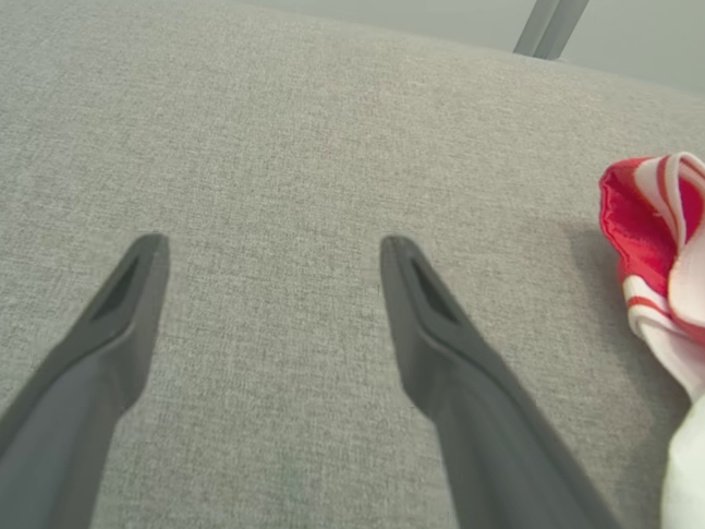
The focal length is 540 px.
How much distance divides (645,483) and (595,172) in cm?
15.7

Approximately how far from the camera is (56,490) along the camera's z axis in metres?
0.062

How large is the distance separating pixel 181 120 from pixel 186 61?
6.0 cm

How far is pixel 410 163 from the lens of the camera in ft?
0.828

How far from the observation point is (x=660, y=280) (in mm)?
202

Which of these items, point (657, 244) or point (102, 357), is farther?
point (657, 244)

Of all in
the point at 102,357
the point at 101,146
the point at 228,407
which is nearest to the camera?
the point at 102,357

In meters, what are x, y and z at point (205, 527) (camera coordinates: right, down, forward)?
(-0.037, 0.066, 0.134)

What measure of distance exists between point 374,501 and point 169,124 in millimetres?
175

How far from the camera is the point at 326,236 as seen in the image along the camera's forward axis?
0.207m

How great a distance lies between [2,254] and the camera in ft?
0.545

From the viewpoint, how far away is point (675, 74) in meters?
0.763

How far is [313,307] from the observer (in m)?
0.183

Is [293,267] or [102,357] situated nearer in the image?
[102,357]

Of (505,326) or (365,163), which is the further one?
(365,163)

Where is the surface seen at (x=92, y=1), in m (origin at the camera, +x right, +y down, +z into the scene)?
(-0.165, -0.169, 0.310)

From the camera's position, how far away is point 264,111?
0.256 metres

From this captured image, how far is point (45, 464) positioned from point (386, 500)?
0.106m

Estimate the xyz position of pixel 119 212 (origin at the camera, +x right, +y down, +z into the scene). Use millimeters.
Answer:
(-87, -19, 190)

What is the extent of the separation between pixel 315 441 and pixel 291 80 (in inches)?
7.81

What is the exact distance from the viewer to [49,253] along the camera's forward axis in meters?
0.171

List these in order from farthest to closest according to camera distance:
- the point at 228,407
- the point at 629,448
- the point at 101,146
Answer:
the point at 101,146
the point at 629,448
the point at 228,407

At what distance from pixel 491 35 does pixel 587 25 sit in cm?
11.7
